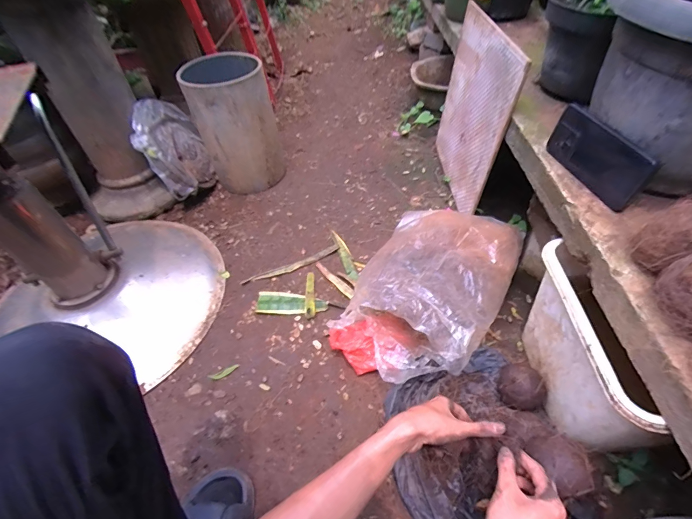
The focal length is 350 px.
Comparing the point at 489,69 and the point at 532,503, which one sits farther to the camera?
the point at 489,69

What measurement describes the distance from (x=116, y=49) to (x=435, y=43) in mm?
1146

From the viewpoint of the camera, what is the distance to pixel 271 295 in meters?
0.82

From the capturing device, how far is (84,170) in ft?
3.20

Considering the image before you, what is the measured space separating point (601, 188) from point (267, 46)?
1644 millimetres

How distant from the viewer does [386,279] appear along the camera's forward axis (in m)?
0.58

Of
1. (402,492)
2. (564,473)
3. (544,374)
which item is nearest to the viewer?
(564,473)

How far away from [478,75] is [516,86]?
20.1 cm

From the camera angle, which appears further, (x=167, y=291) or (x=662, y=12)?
(x=167, y=291)

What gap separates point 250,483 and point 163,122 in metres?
0.90

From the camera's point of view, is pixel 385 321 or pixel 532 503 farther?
pixel 385 321

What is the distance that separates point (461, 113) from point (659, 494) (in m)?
0.85

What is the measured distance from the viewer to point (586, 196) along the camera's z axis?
1.712 feet

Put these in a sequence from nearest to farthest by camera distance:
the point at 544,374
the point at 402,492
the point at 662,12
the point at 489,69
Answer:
the point at 662,12 → the point at 402,492 → the point at 544,374 → the point at 489,69

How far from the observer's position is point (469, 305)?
60.1 cm

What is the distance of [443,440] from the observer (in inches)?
18.26

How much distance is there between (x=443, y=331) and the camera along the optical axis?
1.721 ft

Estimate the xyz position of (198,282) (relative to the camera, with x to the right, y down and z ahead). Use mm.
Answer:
(-348, 54, 834)

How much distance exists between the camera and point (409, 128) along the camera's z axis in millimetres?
1237

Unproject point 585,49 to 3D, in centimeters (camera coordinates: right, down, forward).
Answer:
(42.4, -37.2, 62.6)

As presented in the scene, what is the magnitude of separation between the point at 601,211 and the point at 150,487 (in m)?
0.62

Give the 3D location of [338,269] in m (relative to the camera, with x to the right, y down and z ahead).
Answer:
(-0.019, 0.024, 0.859)

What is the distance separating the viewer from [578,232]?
0.50m
